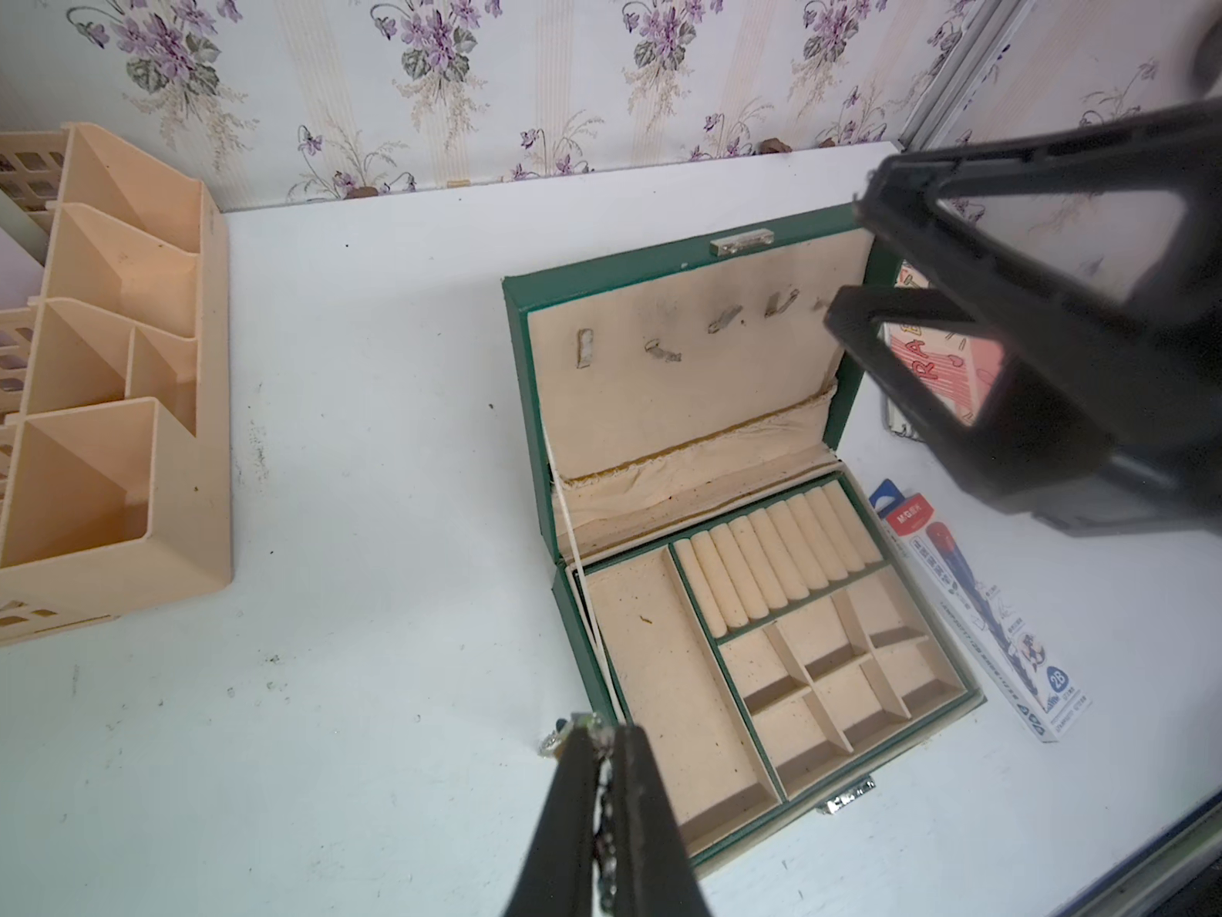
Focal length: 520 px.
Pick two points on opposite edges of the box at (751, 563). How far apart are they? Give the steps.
Actual size ≈ 29.6 cm
Edge pixels: (690, 239), (799, 813)
Apparent size = √((799 - 690)² + (813 - 239)²) = 584 px
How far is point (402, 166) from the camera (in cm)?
53.2
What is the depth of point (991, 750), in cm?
37.6
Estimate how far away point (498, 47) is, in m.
0.484
